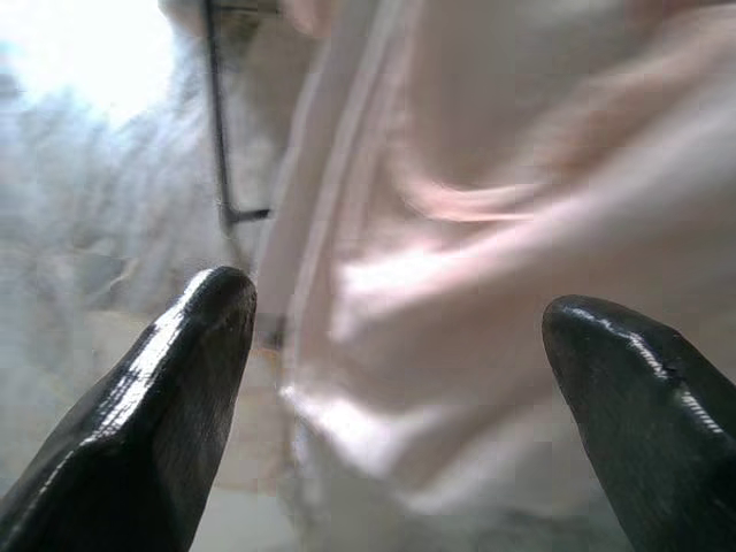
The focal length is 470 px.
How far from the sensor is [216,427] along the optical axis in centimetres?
8.0

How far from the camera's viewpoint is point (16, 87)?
3.027 ft

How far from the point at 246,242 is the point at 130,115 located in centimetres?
38.7

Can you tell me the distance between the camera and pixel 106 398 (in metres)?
0.06

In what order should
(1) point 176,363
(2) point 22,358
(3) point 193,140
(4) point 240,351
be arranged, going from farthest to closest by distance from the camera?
(3) point 193,140
(2) point 22,358
(4) point 240,351
(1) point 176,363

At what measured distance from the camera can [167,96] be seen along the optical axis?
98.9 centimetres

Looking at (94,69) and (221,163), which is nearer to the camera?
(221,163)

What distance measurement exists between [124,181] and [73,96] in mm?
243

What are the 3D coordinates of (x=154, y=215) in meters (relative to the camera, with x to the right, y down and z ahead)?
(-0.403, -0.111, 0.856)

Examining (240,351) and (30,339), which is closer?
(240,351)

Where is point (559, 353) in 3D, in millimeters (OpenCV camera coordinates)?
(38, 16, 94)

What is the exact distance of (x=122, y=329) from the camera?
0.77 meters

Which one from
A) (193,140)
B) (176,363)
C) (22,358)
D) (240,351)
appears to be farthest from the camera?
(193,140)

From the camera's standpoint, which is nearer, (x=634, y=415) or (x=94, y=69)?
(x=634, y=415)

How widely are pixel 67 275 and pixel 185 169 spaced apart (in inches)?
11.25

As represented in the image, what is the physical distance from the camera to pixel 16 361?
28.77 inches

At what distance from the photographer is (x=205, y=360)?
7.1 cm

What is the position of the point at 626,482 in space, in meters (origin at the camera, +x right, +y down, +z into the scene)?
(0.040, 0.032, 0.073)

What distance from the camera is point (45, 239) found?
0.81 meters

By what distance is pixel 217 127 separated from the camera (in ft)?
2.51

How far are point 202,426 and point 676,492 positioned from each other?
0.07 metres

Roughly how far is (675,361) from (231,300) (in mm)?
72
